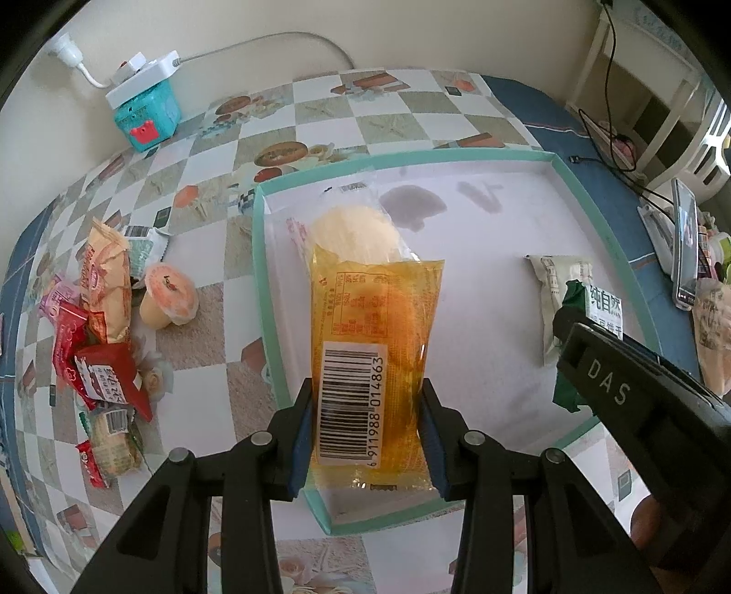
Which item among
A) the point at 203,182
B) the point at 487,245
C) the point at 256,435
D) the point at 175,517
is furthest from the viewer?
the point at 203,182

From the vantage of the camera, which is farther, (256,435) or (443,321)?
(443,321)

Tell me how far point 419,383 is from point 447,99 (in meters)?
0.36

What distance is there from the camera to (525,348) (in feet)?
0.56

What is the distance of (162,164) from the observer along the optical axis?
0.24 meters

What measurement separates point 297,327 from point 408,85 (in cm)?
35.1

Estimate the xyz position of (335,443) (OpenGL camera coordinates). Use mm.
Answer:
(-11, -48, -96)

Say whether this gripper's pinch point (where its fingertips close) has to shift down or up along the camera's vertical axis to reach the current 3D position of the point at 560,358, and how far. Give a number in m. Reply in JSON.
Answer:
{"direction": "up", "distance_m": 0.020}

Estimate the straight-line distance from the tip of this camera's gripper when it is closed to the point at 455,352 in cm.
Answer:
7.0

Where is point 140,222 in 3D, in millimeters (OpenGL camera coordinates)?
(-232, 95, -212)

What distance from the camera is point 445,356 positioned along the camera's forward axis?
0.553 feet

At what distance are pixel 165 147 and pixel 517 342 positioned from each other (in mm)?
457

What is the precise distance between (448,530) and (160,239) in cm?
31.0

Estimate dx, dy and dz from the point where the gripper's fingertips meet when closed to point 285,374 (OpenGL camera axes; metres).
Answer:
(-0.048, -0.002, -0.032)

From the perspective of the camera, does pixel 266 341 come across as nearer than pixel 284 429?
No

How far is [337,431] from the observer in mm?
97

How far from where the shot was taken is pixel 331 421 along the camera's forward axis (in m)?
0.10

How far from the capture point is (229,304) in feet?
0.60

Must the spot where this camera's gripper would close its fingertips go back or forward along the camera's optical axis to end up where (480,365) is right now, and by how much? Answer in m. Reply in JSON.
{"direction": "forward", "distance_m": 0.036}

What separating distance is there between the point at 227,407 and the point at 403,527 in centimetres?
13.5

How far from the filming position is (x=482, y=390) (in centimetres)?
16.1

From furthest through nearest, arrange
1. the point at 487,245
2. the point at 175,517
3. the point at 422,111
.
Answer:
the point at 422,111 > the point at 487,245 > the point at 175,517

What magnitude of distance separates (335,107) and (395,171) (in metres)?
0.15

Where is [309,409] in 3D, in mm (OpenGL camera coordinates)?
(-20, -34, -95)

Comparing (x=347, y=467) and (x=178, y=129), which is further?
(x=178, y=129)

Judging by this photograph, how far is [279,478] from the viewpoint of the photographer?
0.211ft

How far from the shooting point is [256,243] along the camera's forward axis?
16.6 centimetres
